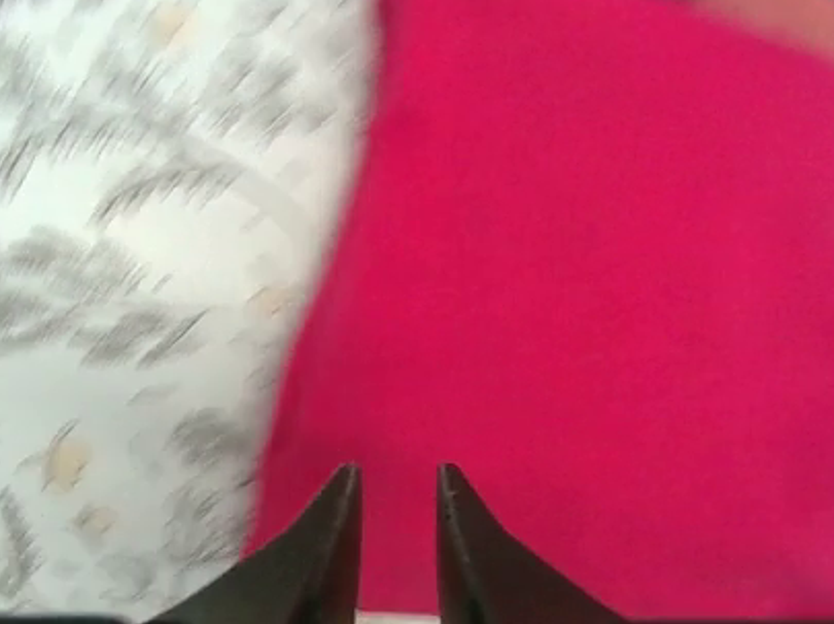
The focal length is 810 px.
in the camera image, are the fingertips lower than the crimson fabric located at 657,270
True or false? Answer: True.
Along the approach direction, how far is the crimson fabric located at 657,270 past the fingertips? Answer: Roughly 9.7cm.
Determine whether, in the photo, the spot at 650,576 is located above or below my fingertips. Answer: Below.
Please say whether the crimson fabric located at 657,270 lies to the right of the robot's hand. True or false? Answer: True.
